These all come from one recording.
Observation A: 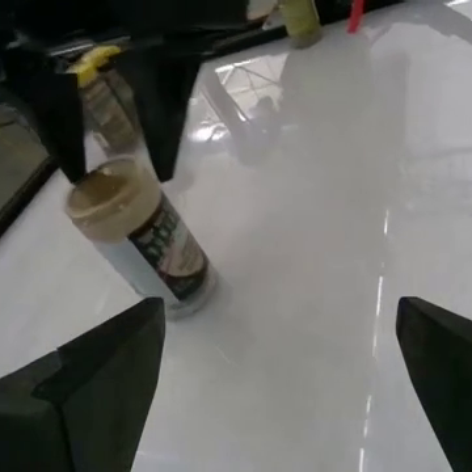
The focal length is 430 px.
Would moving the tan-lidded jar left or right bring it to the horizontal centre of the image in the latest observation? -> right
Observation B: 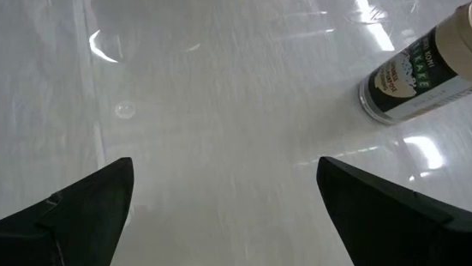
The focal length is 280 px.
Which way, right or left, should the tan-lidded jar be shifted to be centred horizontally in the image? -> left
